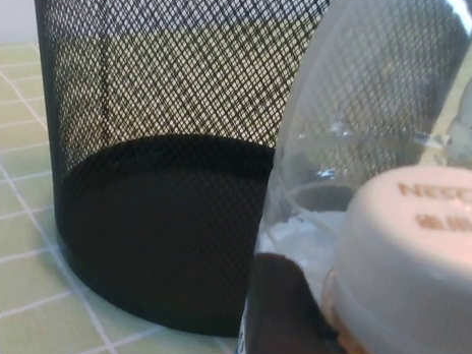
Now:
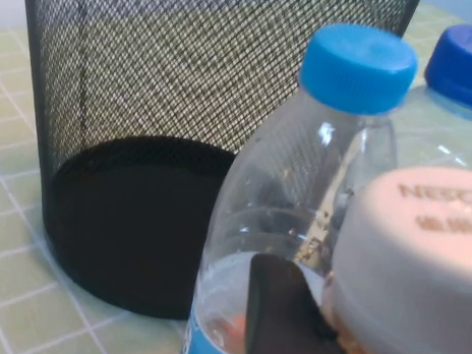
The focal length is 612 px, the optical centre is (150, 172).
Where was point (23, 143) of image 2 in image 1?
[38, 146]
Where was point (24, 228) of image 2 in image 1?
[33, 231]
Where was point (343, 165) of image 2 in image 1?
out of view
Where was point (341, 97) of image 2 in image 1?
out of view
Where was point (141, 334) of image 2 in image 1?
[177, 353]
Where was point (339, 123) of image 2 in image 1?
out of view
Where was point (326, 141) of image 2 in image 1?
out of view
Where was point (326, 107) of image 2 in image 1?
out of view
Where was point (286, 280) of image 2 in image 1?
on the gripper
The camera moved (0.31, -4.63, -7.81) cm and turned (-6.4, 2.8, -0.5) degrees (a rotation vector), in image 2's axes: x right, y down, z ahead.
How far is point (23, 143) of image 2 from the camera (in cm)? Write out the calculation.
Match in image 1: (38, 146)
Lens distortion: small
Corrected for the turn = (38, 146) rotated by (6.4, -2.8, 0.5) degrees = (6, 75)
Parallax in y = 75 − 143 = -68 px
Pixels from centre = 75 − 172 = -97 px
Depth = (focal length × move down − pixels from centre × move ahead) / parallax = (612 × (-4.63) − (-97) × (-7.81)) / (-68) = (-2833.56 − 757.57) / (-68) = -3591.13 / (-68) = 52.8 cm
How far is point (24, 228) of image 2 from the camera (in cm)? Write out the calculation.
Match in image 1: (33, 231)
Lens distortion: small
Corrected for the turn = (33, 231) rotated by (6.4, -2.8, 0.5) degrees = (2, 162)
Parallax in y = 162 − 228 = -66 px
Pixels from centre = 162 − 172 = -10 px
Depth = (focal length × move down − pixels from centre × move ahead) / parallax = (612 × (-4.63) − (-10) × (-7.81)) / (-66) = (-2833.56 − 78.1) / (-66) = -2911.66 / (-66) = 44.1 cm
